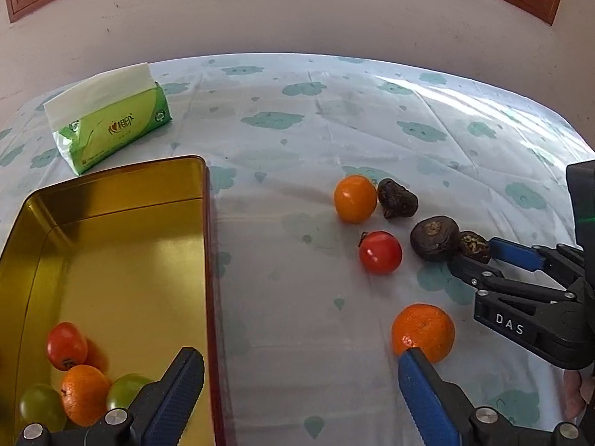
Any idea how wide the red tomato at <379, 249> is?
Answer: 3.1 centimetres
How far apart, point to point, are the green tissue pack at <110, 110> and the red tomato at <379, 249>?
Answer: 30.8 centimetres
